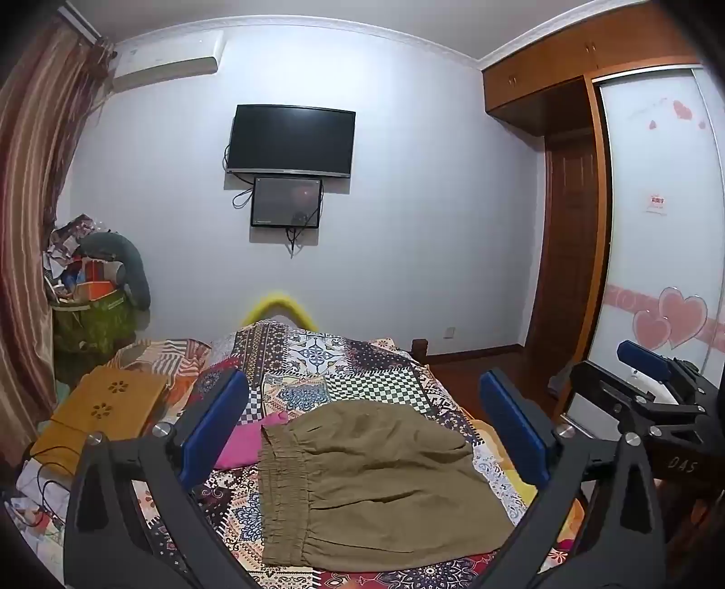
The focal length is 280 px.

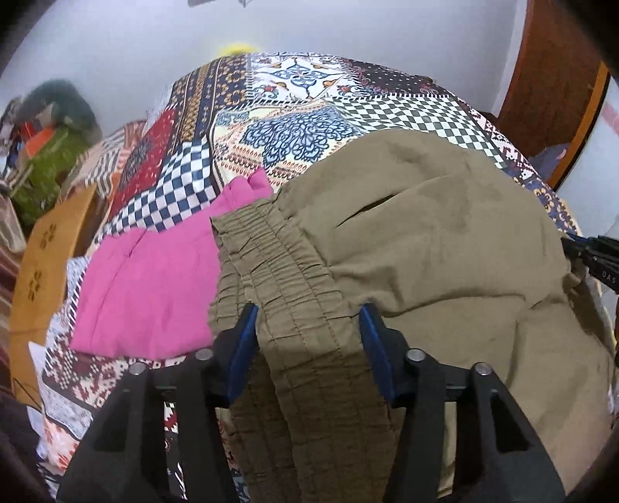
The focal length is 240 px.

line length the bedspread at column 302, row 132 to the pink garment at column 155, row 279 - 211 mm
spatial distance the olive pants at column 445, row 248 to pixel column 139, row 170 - 406 mm
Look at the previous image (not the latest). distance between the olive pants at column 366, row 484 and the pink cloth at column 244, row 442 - 280 mm
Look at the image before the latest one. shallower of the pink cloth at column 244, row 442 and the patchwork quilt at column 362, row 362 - The pink cloth
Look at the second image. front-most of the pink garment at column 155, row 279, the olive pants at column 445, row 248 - The olive pants
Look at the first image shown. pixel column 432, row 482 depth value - 396 mm
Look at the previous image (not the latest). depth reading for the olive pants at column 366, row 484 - 370 mm
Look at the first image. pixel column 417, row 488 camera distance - 357 mm
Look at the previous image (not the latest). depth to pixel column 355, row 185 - 1629 mm
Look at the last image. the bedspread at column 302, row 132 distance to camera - 233 mm
